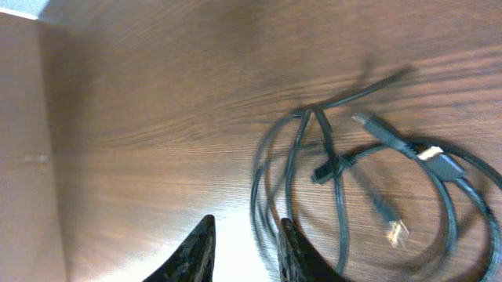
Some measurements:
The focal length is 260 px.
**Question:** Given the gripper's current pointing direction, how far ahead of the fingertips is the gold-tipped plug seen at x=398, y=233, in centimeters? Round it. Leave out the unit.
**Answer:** 8

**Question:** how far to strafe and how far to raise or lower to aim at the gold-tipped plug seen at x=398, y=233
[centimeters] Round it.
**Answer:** right 12, then down 8

